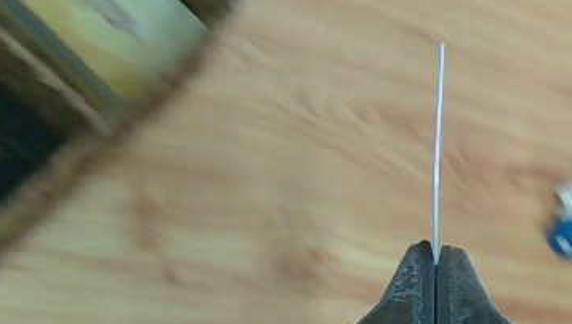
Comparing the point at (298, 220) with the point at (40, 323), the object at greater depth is the point at (298, 220).
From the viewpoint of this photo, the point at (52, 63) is 35.2 cm away.
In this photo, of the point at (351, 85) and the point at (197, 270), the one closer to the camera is the point at (197, 270).
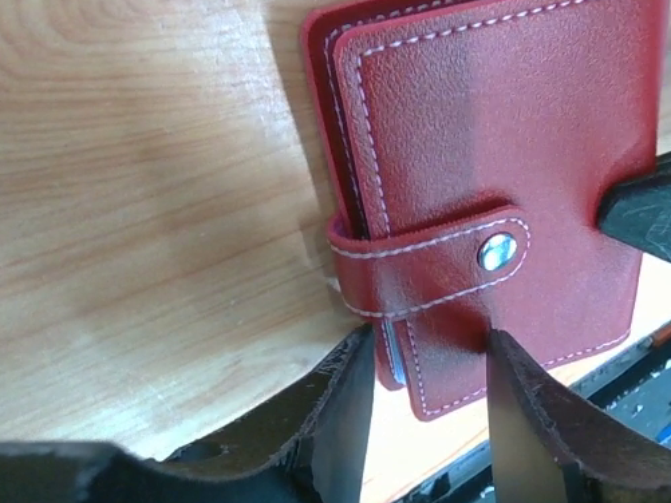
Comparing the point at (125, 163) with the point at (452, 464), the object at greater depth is the point at (452, 464).
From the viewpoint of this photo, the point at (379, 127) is 11.1 cm away.
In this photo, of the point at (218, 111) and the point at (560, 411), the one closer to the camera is the point at (560, 411).
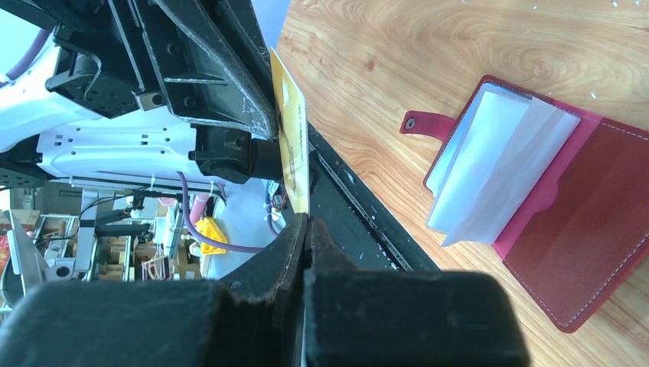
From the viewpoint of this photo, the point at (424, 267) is 29.5 cm away.
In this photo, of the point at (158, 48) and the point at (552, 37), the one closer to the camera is the point at (158, 48).
